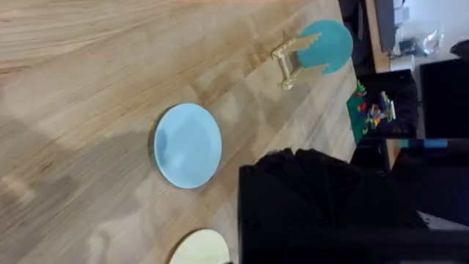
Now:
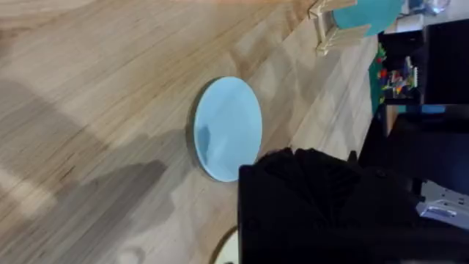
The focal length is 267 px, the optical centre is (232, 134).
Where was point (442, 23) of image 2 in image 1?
[433, 63]
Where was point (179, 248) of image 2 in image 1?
[138, 239]
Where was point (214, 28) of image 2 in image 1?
[176, 67]
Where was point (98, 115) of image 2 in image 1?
[74, 126]
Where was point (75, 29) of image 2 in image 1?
[62, 67]
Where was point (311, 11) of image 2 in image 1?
[274, 53]
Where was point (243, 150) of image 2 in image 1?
[201, 164]
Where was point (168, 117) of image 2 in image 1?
[132, 132]
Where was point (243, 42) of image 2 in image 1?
[204, 77]
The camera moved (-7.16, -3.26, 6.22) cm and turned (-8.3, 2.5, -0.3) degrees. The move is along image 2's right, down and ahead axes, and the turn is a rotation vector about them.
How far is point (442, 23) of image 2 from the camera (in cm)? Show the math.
Match in image 1: (433, 63)
Lens distortion: small
With the camera's turn undone = (433, 63) rotated by (8.3, -2.5, 0.3) degrees = (425, 24)
Parallax in x = 425 - 442 = -17 px
Pixels from centre = 425 - 232 = 193 px
Depth = (focal length × move right - pixels from centre × move ahead) / parallax = (267 × (-7.16) - 193 × 6.22) / (-17) = (-1911.72 - 1200.46) / (-17) = -3112.18 / (-17) = 183.1 cm
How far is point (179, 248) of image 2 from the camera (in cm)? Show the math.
Match in image 1: (138, 239)
Lens distortion: small
With the camera's turn undone = (138, 239) rotated by (8.3, -2.5, 0.3) degrees = (129, 197)
Parallax in y = 197 - 248 = -51 px
Pixels from centre = 197 - 134 = 63 px
Depth = (focal length × move down - pixels from centre × move ahead) / parallax = (267 × (-3.26) - 63 × 6.22) / (-51) = (-870.42 - 391.86) / (-51) = -1262.28 / (-51) = 24.8 cm
